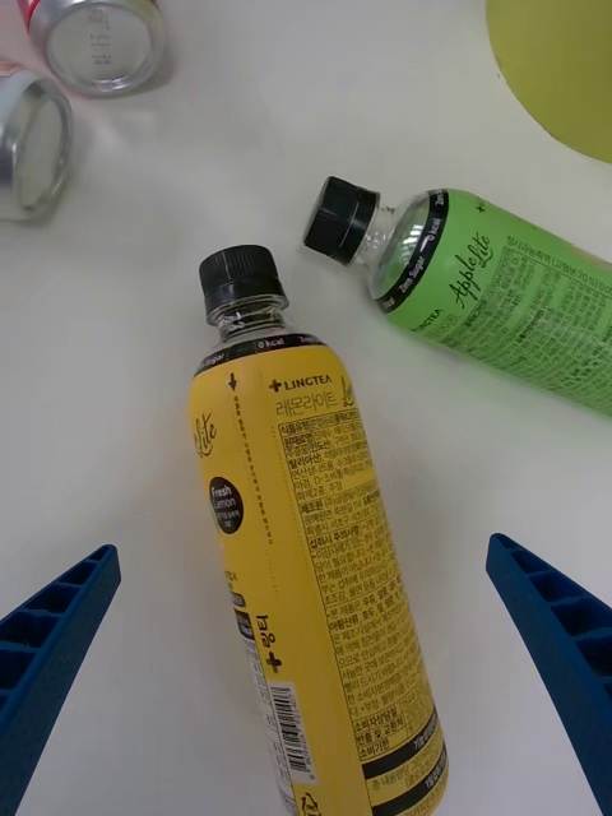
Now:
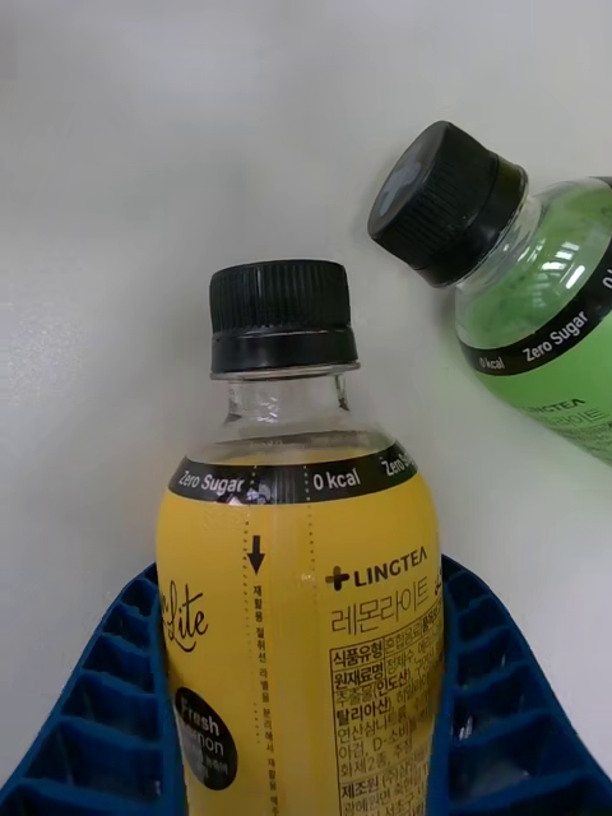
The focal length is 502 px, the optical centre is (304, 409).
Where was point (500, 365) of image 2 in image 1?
[392, 301]
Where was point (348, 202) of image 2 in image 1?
[293, 234]
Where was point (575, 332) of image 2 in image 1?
[420, 268]
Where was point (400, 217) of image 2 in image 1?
[313, 226]
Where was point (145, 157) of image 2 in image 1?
[170, 225]
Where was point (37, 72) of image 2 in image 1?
[108, 191]
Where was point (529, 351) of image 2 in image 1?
[402, 286]
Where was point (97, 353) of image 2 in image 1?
[153, 337]
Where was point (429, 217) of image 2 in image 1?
[328, 223]
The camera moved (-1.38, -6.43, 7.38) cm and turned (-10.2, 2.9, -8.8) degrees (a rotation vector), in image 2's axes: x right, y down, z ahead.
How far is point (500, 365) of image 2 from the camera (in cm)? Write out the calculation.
In image 1: (392, 301)
Lens distortion: small
With the camera's turn undone = (392, 301) rotated by (10.2, -2.9, 8.8) degrees = (393, 218)
Parallax in y = 218 − 365 = -147 px
Pixels from centre = 218 − 409 = -191 px
Depth = (focal length × move down − pixels from centre × move ahead) ÷ parallax = (502 × (-6.43) − (-191) × 7.38) ÷ (-147) = (-3227.86 − (-1409.58)) ÷ (-147) = -1818.28 ÷ (-147) = 12.4 cm
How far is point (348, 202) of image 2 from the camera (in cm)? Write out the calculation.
In image 1: (293, 234)
Lens distortion: small
With the camera's turn undone = (293, 234) rotated by (10.2, -2.9, 8.8) degrees = (302, 124)
Parallax in y = 124 − 202 = -78 px
Pixels from centre = 124 − 409 = -285 px
Depth = (focal length × move down − pixels from centre × move ahead) ÷ parallax = (502 × (-6.43) − (-285) × 7.38) ÷ (-78) = (-3227.86 − (-2103.3)) ÷ (-78) = -1124.56 ÷ (-78) = 14.4 cm
